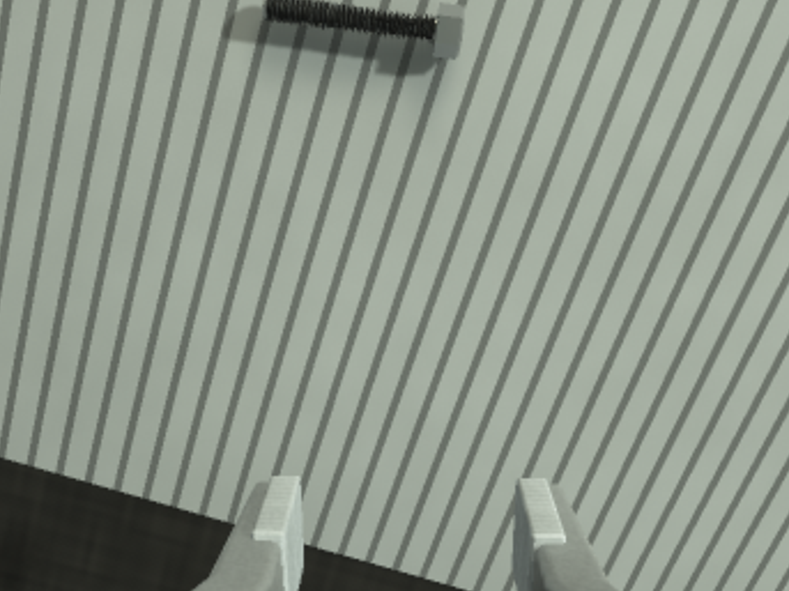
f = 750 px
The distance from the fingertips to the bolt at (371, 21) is 13.6 cm.
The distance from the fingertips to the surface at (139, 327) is 14.1 cm.
